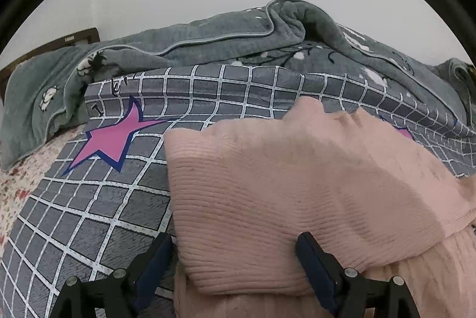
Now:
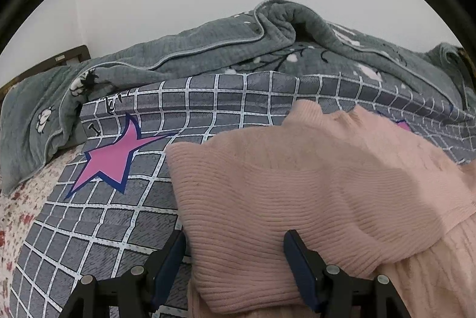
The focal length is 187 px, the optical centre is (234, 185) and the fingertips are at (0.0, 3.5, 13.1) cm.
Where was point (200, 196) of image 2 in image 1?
[194, 181]
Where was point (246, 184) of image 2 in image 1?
[242, 173]
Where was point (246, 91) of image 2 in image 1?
[250, 83]
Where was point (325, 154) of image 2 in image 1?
[323, 152]
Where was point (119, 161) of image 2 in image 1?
[119, 141]
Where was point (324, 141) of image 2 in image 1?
[323, 140]
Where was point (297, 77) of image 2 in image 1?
[302, 74]
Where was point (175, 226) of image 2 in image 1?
[166, 207]
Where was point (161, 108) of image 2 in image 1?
[165, 93]
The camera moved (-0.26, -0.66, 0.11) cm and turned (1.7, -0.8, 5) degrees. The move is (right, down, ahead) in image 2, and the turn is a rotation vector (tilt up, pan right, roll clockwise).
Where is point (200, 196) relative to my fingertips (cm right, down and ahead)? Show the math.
Same point in image 1: (194, 181)
Lens distortion: small
Without the rotation = (194, 181) rotated by (-1.7, 0.8, -5) degrees = (197, 190)
Shift in y = 190 - 196 = -6 px, too small to triangulate
Depth by eye ≈ 12.1 cm
Right of the camera = (x - centre x) × depth / focal length = (200 - 234) × 12.1 / 187 = -2.2 cm
Down from the camera = (y - centre y) × depth / focal length = (196 - 185) × 12.1 / 187 = 0.7 cm
From the fingertips = (right, down, depth) - fingertips = (-2.2, 0.7, 12.1) - (0.0, 3.5, 13.1) = (-2.2, -2.8, -1.0) cm
Between the fingers? no
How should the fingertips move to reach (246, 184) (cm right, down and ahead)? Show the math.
Same point in image 1: (242, 173)
Lens distortion: small
Without the rotation = (242, 173) rotated by (-1.7, 0.8, -5) degrees = (244, 178)
Shift in y = 178 - 184 = -6 px, too small to triangulate
Depth by eye ≈ 14.2 cm
Right of the camera = (x - centre x) × depth / focal length = (246 - 234) × 14.2 / 187 = 0.9 cm
Down from the camera = (y - centre y) × depth / focal length = (184 - 185) × 14.2 / 187 = -0.1 cm
From the fingertips = (right, down, depth) - fingertips = (0.9, -0.1, 14.2) - (0.0, 3.5, 13.1) = (0.9, -3.6, 1.1) cm
Between the fingers? no
